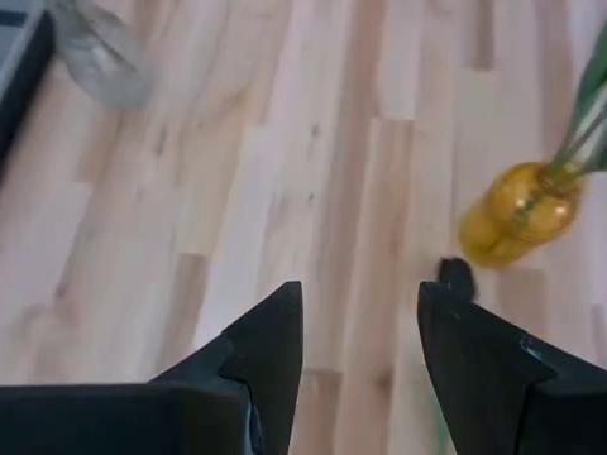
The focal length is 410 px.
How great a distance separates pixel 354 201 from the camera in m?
0.401

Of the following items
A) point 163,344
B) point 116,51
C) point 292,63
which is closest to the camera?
point 163,344

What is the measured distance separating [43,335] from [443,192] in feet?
1.274

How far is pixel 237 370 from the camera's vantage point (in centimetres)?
6.2

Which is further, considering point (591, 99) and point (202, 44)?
point (202, 44)

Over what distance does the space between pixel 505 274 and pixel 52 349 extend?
40.8 cm

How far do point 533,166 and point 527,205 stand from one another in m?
0.031

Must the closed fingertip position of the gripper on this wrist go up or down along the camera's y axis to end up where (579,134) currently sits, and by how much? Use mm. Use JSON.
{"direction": "up", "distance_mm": 73}

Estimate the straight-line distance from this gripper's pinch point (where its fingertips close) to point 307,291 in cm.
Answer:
26.5

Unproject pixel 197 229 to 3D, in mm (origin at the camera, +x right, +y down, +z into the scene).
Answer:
(-100, 2, 393)

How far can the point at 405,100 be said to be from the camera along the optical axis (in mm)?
441

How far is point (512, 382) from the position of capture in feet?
0.197

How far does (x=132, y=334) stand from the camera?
1.183ft

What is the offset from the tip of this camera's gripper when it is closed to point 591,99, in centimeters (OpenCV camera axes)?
(13.7, -8.8, 9.9)

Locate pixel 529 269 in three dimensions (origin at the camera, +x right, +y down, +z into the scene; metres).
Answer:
(0.212, 0.040, 0.373)

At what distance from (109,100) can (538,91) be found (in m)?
0.461

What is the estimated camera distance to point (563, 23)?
477 millimetres

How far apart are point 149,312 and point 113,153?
17.0 cm

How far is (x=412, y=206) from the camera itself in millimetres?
398

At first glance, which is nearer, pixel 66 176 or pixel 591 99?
pixel 591 99

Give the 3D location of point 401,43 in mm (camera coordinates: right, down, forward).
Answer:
(113, -212, 468)

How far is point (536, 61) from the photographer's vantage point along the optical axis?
18.00 inches

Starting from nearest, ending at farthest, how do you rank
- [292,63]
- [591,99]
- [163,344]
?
1. [591,99]
2. [163,344]
3. [292,63]

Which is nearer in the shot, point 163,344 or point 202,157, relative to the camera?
point 163,344

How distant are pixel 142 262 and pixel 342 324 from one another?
7.52 inches

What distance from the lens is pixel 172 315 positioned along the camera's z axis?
365 millimetres

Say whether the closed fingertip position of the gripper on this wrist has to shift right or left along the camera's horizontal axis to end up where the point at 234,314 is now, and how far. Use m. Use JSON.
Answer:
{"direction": "left", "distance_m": 0.076}
